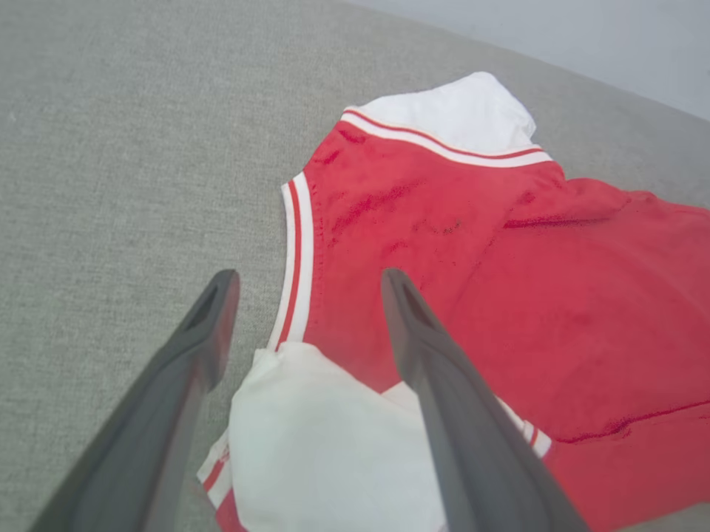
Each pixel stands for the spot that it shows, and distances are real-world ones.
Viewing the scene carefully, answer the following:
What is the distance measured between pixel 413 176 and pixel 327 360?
0.445ft

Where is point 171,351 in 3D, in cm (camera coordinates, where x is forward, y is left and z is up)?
(7.3, 3.8, -1.8)

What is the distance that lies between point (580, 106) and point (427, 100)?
21.3 cm

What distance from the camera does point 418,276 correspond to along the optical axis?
21.3 centimetres

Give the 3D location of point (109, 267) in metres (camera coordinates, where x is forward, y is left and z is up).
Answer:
(0.168, 0.121, -0.001)

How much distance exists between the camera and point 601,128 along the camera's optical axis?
0.376 m

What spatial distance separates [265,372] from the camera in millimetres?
163

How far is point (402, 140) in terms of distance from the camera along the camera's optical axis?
0.831 feet

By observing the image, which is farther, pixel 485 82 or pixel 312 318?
pixel 485 82

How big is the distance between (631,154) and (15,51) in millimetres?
525

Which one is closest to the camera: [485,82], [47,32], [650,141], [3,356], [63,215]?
[3,356]

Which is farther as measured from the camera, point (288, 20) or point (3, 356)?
point (288, 20)

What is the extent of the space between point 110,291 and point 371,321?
0.131 meters

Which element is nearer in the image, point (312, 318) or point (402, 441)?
point (402, 441)

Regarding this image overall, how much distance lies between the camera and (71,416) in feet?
0.467

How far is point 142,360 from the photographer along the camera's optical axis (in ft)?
0.518

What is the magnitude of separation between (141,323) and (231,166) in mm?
105

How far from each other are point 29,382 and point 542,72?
1.675ft

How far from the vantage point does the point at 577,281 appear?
0.261 m

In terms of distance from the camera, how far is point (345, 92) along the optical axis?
27.9 centimetres

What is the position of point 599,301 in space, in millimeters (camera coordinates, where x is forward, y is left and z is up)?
(261, -167, -24)

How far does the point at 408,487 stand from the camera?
0.524 feet

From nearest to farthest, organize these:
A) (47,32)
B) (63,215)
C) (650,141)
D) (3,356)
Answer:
(3,356)
(63,215)
(47,32)
(650,141)
